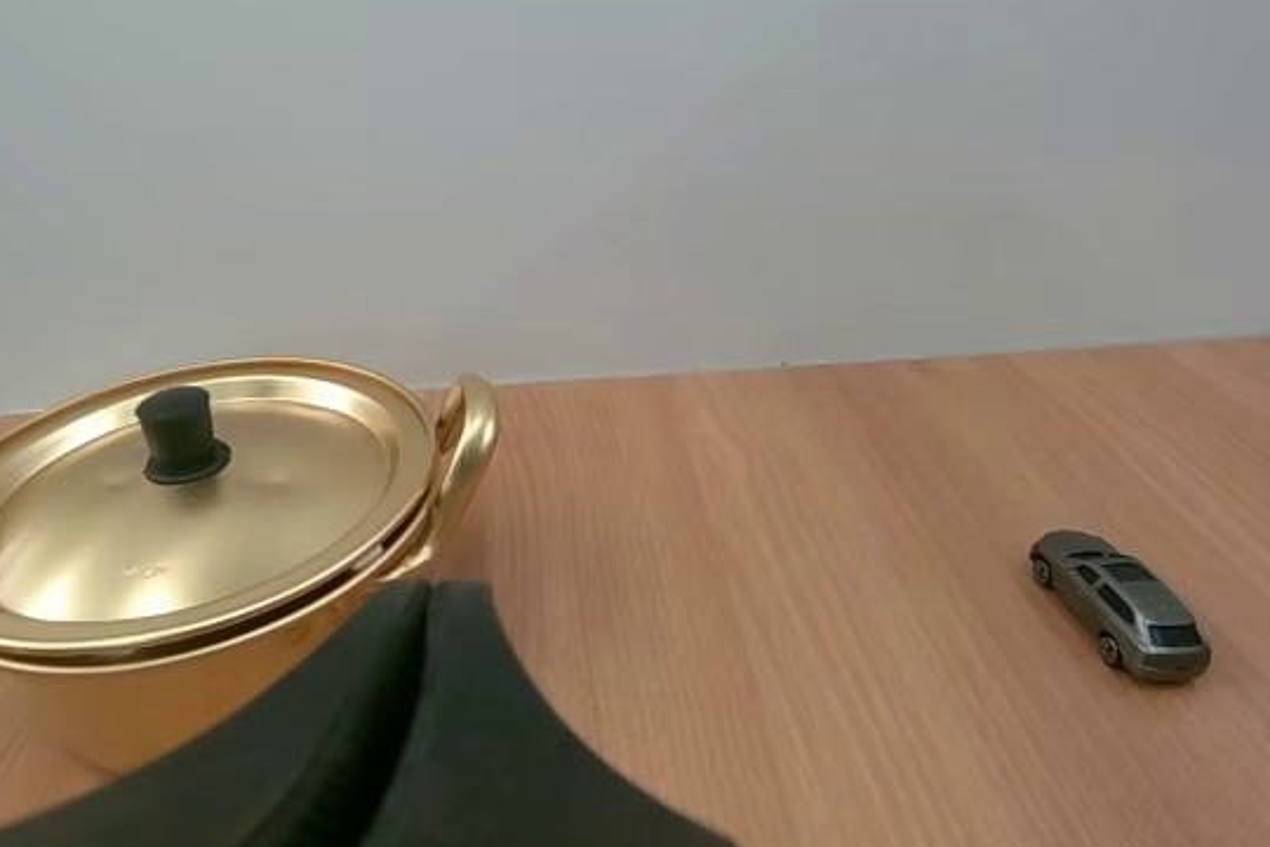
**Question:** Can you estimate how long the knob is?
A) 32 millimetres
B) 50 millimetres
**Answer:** A

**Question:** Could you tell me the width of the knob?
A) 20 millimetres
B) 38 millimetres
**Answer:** A

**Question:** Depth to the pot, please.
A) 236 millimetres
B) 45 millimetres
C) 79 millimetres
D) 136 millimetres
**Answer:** A

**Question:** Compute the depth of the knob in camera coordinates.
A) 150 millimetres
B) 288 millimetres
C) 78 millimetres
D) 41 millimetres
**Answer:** B

